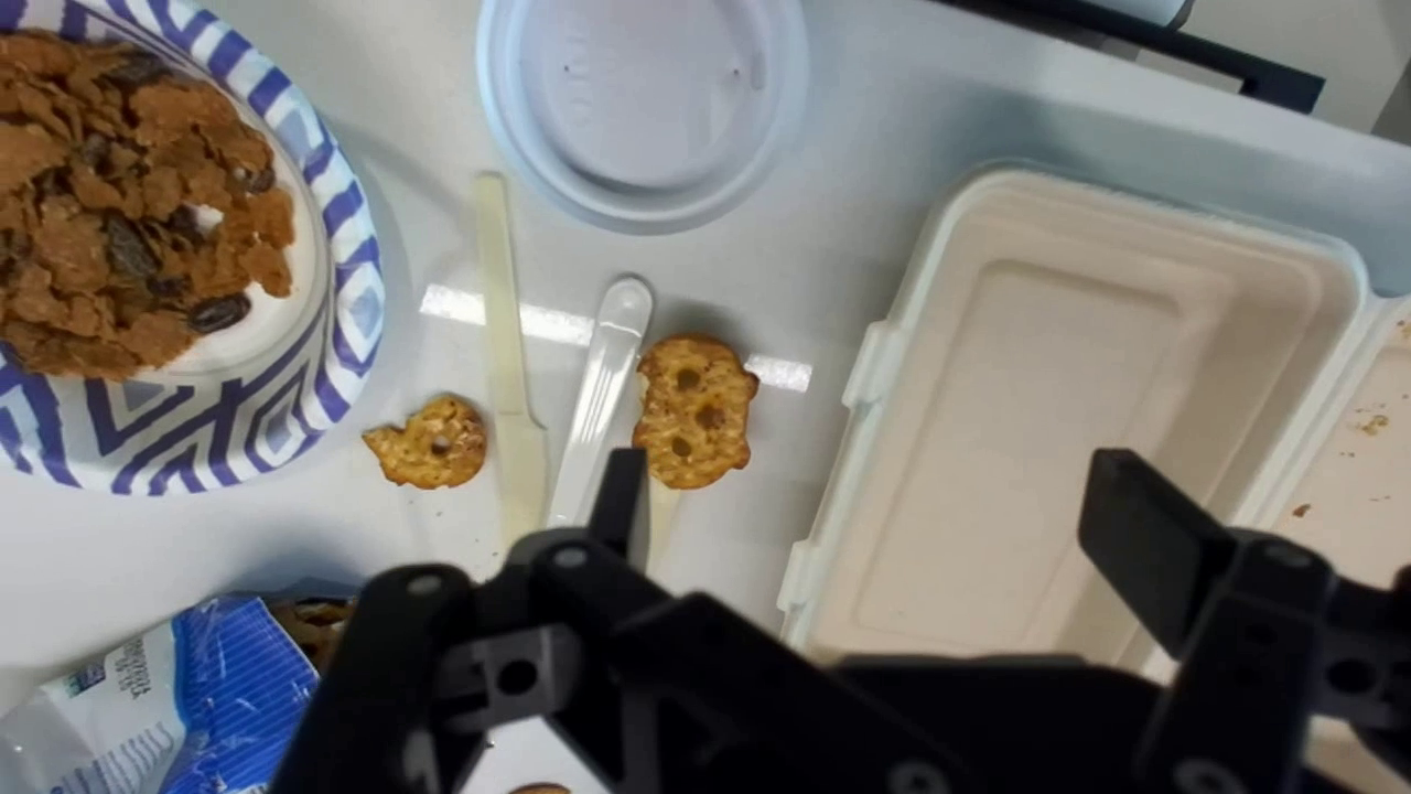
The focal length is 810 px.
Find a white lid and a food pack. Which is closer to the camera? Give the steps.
White lid: pixel (645, 204), depth: about 25.4 cm
Food pack: pixel (993, 442), depth: about 30.5 cm
Comparison: 25.4 < 30.5
Answer: white lid
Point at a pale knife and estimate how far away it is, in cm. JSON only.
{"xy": [501, 320], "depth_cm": 27.4}
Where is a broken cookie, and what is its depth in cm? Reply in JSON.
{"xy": [430, 444], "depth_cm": 28.7}
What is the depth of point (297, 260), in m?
0.260
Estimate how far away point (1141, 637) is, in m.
0.314
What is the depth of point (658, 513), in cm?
31.1
